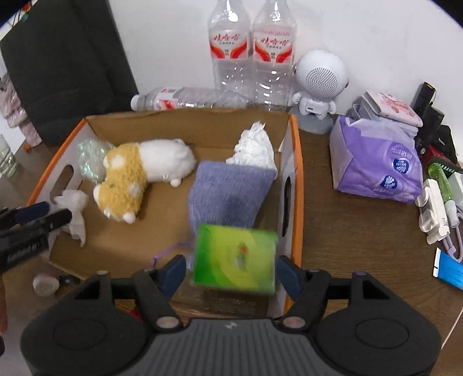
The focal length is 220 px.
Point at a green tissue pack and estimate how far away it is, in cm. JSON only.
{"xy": [235, 261], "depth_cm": 14.3}
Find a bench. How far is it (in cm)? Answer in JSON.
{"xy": [347, 231], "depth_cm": 23.4}
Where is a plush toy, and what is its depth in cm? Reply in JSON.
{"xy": [135, 173], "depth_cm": 23.5}
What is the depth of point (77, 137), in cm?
26.7
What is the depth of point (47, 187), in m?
0.222
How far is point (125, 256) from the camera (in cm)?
22.9
